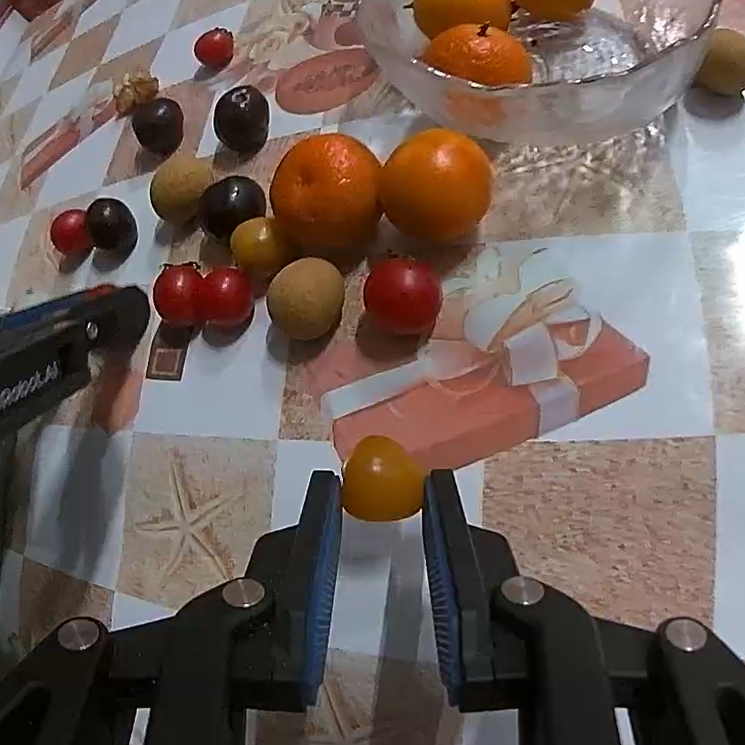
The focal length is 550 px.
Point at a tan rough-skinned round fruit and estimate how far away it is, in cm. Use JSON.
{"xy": [305, 292], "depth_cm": 16.2}
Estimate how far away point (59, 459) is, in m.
0.204
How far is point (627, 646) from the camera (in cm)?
6.5
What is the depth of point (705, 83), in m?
0.153
